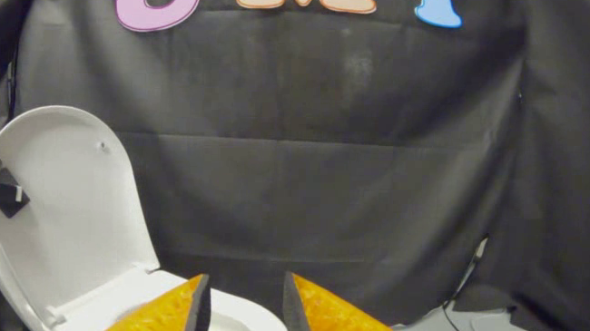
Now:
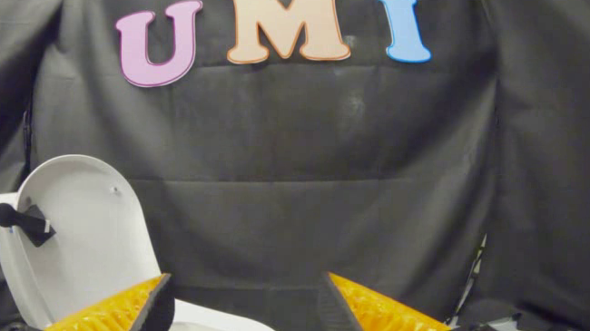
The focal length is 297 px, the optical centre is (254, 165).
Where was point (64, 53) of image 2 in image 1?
[55, 0]
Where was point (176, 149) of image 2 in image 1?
[173, 101]
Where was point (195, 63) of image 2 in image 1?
[199, 6]
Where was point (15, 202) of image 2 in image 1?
out of view
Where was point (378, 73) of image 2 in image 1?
[404, 33]
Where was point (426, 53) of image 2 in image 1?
[456, 19]
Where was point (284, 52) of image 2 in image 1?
out of view
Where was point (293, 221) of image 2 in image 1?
[299, 187]
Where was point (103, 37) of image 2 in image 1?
out of view
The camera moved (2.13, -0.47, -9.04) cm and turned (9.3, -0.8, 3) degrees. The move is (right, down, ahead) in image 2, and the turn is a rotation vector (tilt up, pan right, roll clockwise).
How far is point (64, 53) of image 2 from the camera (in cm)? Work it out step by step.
Match in image 1: (55, 0)
Lens distortion: too large to triangulate
Estimated depth ≈ 83.5 cm
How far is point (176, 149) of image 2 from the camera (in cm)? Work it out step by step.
Match in image 1: (173, 101)
Lens distortion: too large to triangulate
Estimated depth ≈ 84.1 cm
